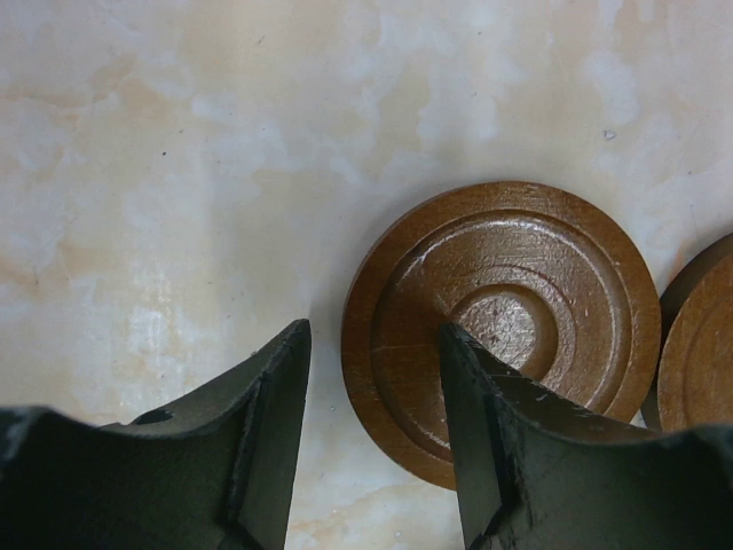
Input: Range to the coaster at <538, 275>?
[A] 22 cm [B] 49 cm [C] 15 cm [D] 33 cm
Output: C
Input: Depth estimate for the spot at pixel <546, 395>, please.
[A] 4 cm [B] 3 cm [C] 9 cm [D] 6 cm
Output: C
Input: Estimate the distance that separates the spot at pixel <400, 150> and the coaster at <538, 275>.
[A] 6 cm [B] 3 cm [C] 14 cm [D] 30 cm
Output: A
Input: From the camera's point of view, is the spot at pixel <129, 289> or the spot at pixel <140, 464> farther away?
[A] the spot at pixel <129, 289> [B] the spot at pixel <140, 464>
Output: A
Input: Let me know the depth of the spot at pixel <430, 114>.
[A] 15 cm [B] 36 cm [C] 23 cm [D] 9 cm
Output: A
Input: dist the spot at pixel <9, 236> to the spot at pixel <546, 395>?
[A] 10 cm [B] 17 cm
Output: B
Input: How far is the spot at pixel <9, 236> from where the picture was taken?
[A] 9 cm [B] 25 cm [C] 15 cm
Output: C
Input: Compute the depth of the spot at pixel <179, 21> in camera coordinates.
[A] 14 cm [B] 29 cm [C] 62 cm [D] 132 cm
Output: A
